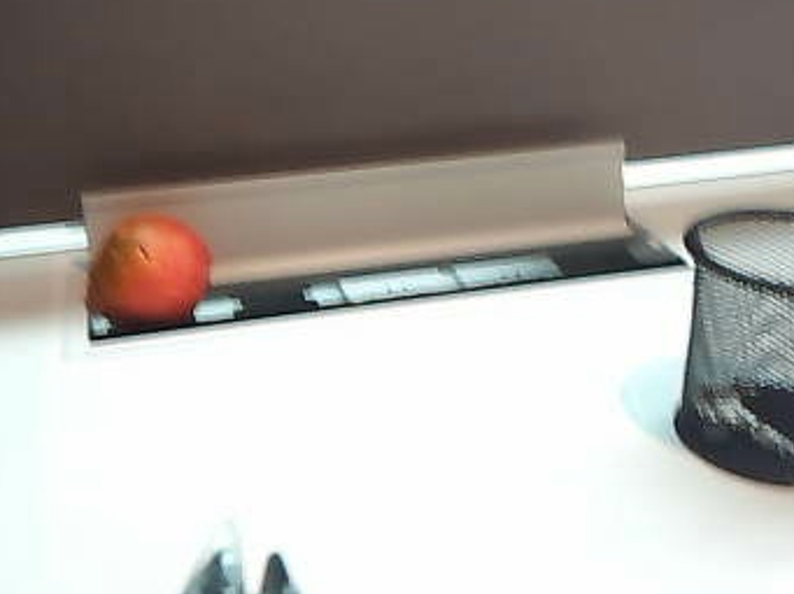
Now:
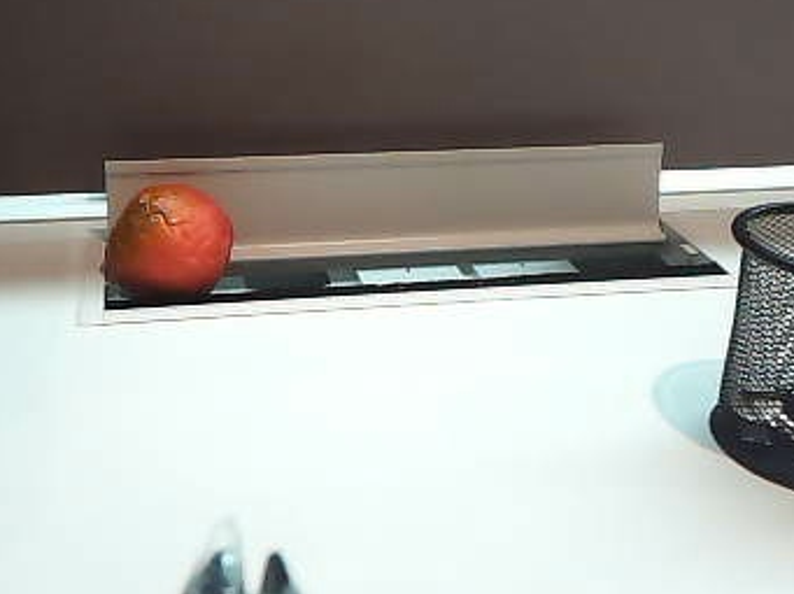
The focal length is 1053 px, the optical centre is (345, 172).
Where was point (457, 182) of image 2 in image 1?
[427, 192]
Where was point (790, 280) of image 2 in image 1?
[740, 289]
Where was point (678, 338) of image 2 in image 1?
[646, 335]
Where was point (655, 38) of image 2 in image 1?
[611, 38]
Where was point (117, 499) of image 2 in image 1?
[110, 536]
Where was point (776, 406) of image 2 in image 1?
[734, 404]
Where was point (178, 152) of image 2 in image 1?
[153, 179]
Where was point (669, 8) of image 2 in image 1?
[623, 8]
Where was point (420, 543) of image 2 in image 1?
[401, 561]
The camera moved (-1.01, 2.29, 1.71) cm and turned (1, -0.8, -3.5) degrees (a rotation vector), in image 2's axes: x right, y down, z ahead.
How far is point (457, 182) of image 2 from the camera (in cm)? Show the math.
In image 1: (427, 192)
Lens distortion: small
Without the rotation = (427, 192) rotated by (-1, 0.8, 3.5) degrees = (440, 216)
Disparity in y = 216 − 182 = 34 px
Pixels from centre = 216 − 172 = 44 px
Depth = (focal length × move down − pixels from centre × move ahead) / disparity = (1053 × 2.29 − 44 × 1.71) / 34 = (2411.37 − 75.24) / 34 = 2336.13 / 34 = 68.7 cm
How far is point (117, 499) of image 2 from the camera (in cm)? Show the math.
In image 1: (110, 536)
Lens distortion: small
Without the rotation = (110, 536) rotated by (-1, 0.8, 3.5) degrees = (102, 541)
Disparity in y = 541 − 499 = 42 px
Pixels from centre = 541 − 172 = 369 px
Depth = (focal length × move down − pixels from centre × move ahead) / disparity = (1053 × 2.29 − 369 × 1.71) / 42 = (2411.37 − 630.99) / 42 = 1780.38 / 42 = 42.4 cm
